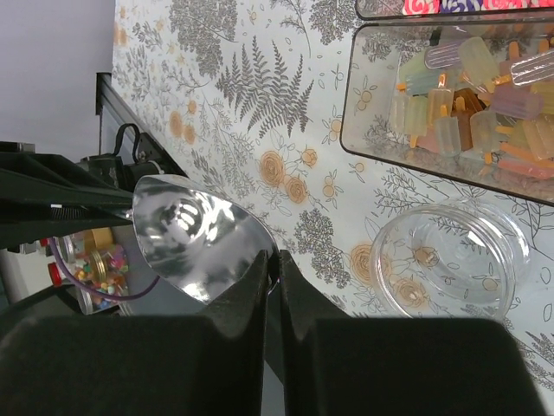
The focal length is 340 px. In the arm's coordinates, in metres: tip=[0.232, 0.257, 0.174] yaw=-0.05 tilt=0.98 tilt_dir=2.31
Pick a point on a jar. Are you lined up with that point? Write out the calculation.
Jar: pixel (453, 257)
Where the gripper would land if lowered vertically: (424, 204)
Offset right in the picture ~ 0.020 m
Offset up in the picture ~ -0.039 m
Picture right, in the arm's axes = (cos(yaw), sin(yaw)) = (cos(-0.05), sin(-0.05)) = (0.999, -0.050)
Picture up, in the arm's axes = (-sin(yaw), cos(yaw)) = (0.050, 0.999)
Move = offset right * picture right + offset up * picture up = 0.020 * (0.999, -0.050) + (-0.039) * (0.050, 0.999) = (0.018, -0.040) m
Goal = tip + move = (0.232, 0.257) + (0.018, -0.040) = (0.250, 0.217) m
Distance to move = sqrt(0.018**2 + (-0.040)**2) = 0.044 m
Lined up (within 0.02 m)? 0.044 >= 0.02, so no
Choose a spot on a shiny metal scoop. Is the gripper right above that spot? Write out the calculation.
Shiny metal scoop: pixel (199, 240)
Where the gripper would land if lowered vertically: (424, 204)
Offset right in the picture ~ -0.060 m
Offset up in the picture ~ -0.007 m
Picture right, in the arm's axes = (cos(yaw), sin(yaw)) = (cos(-0.05), sin(-0.05)) = (0.999, -0.050)
Picture up, in the arm's axes = (-sin(yaw), cos(yaw)) = (0.050, 0.999)
Move = offset right * picture right + offset up * picture up = -0.060 * (0.999, -0.050) + (-0.007) * (0.050, 0.999) = (-0.060, -0.004) m
Goal = tip + move = (0.232, 0.257) + (-0.060, -0.004) = (0.172, 0.253) m
Distance to move = sqrt((-0.060)**2 + (-0.004)**2) = 0.060 m
Lined up (within 0.02 m)? 0.060 >= 0.02, so no
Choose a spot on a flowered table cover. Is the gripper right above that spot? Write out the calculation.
Flowered table cover: pixel (235, 82)
Where the gripper would land if lowered vertically: (424, 204)
Offset right in the picture ~ -0.234 m
Offset up in the picture ~ 0.104 m
Picture right, in the arm's axes = (cos(yaw), sin(yaw)) = (cos(-0.05), sin(-0.05)) = (0.999, -0.050)
Picture up, in the arm's axes = (-sin(yaw), cos(yaw)) = (0.050, 0.999)
Move = offset right * picture right + offset up * picture up = -0.234 * (0.999, -0.050) + 0.104 * (0.050, 0.999) = (-0.229, 0.116) m
Goal = tip + move = (0.232, 0.257) + (-0.229, 0.116) = (0.003, 0.373) m
Distance to move = sqrt((-0.229)**2 + 0.116**2) = 0.257 m
Lined up (within 0.02 m)? 0.257 >= 0.02, so no
